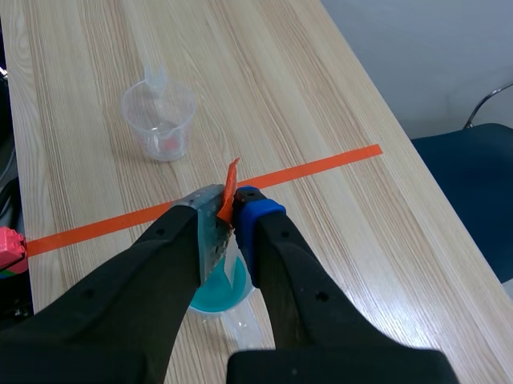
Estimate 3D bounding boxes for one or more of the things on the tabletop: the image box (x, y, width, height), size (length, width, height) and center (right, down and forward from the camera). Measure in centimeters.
- clear plastic cup: [120, 80, 76, 82], [16.1, 9.5, 8.8], [-14.0, -12.2, 44.9] cm

